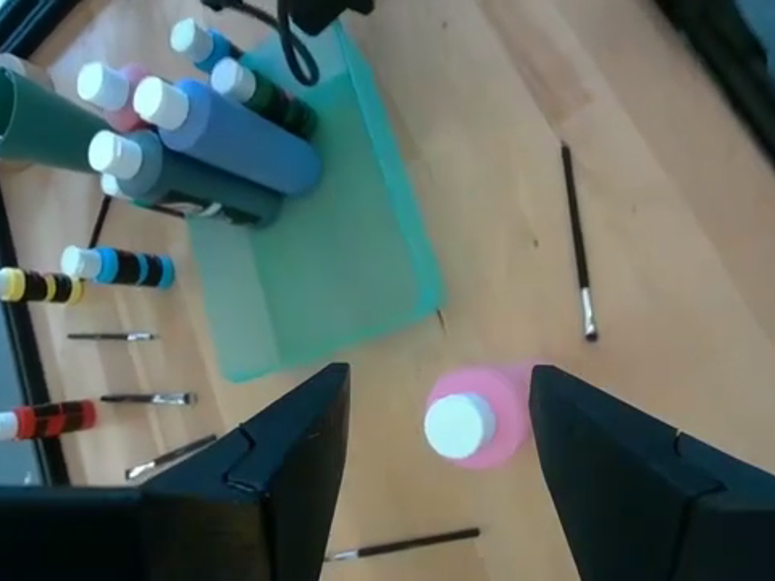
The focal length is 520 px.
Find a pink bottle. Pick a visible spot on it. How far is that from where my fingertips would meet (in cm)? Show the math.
Where the fingertips would meet: at (439, 387), depth ≈ 11.0 cm
Pink bottle: at (477, 405), depth ≈ 22.7 cm
Ahead = object depth - fingertip depth = 22.7 - 11.0 = 11.7 cm
Right of the fingertips ≈ 2.7 cm
Down from the fingertips ≈ 2.9 cm
Total distance = √(ahead² + right² + down²) = √(11.7² + 2.7² + 2.9²) = 12.4 cm
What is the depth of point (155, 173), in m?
0.35
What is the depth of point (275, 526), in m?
0.06
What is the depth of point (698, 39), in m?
0.34
